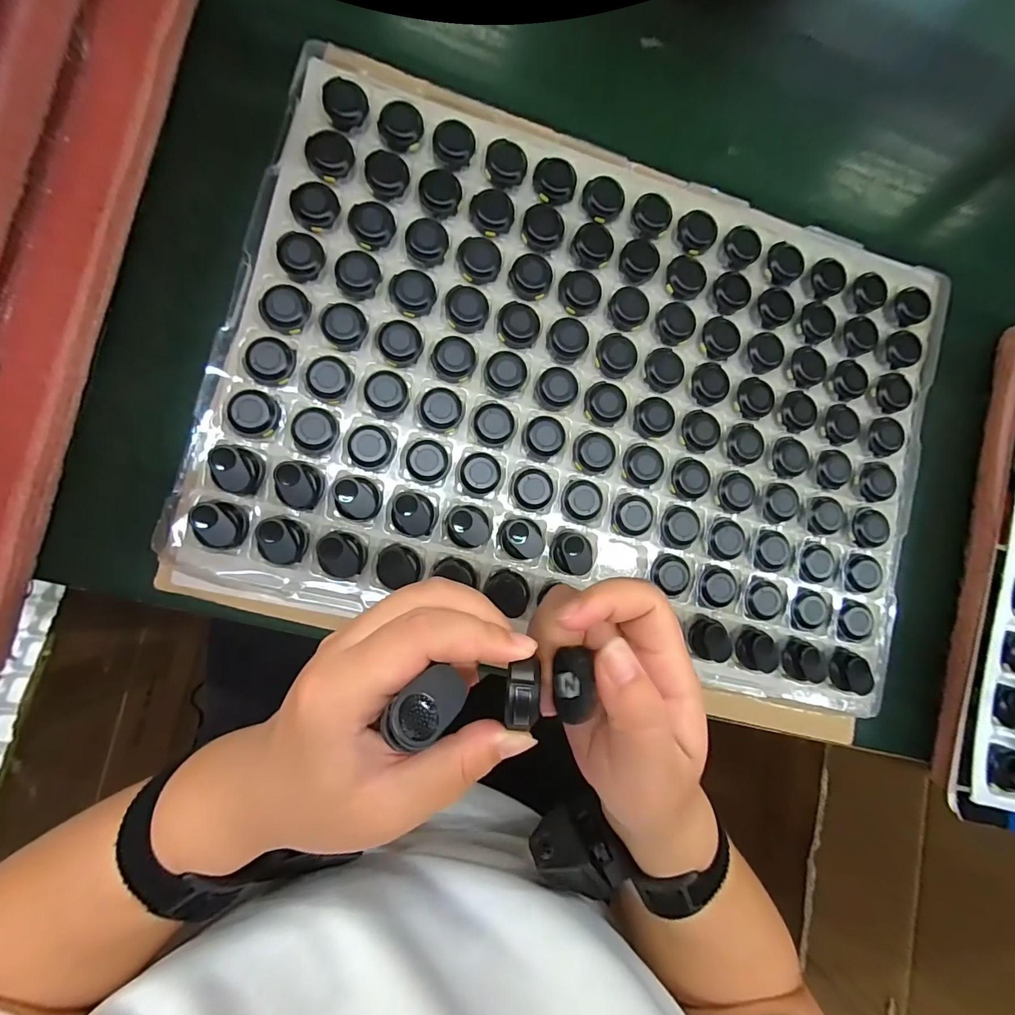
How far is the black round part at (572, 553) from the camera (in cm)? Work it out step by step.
Opposite edges: (572, 531), (572, 575)
True span ≈ 3.0 cm
Span in pixels = 575 - 531 = 44 px
Focal length ≈ 440 px
Distance = focal length * true span / span in pixels = 440 * 3.0 / 44 = 30.0 cm
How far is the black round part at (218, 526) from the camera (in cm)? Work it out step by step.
Opposite edges: (188, 525), (248, 525)
True span ≈ 3.7 cm
Span in pixels = 248 - 188 = 60 px
Distance = focal length * true span / span in pixels = 440 * 3.7 / 60 = 27.1 cm
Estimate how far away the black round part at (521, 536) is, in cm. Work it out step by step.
Opposite edges: (499, 539), (543, 539)
True span ≈ 2.9 cm
Span in pixels = 543 - 499 = 44 px
Distance = focal length * true span / span in pixels = 440 * 2.9 / 44 = 29.0 cm
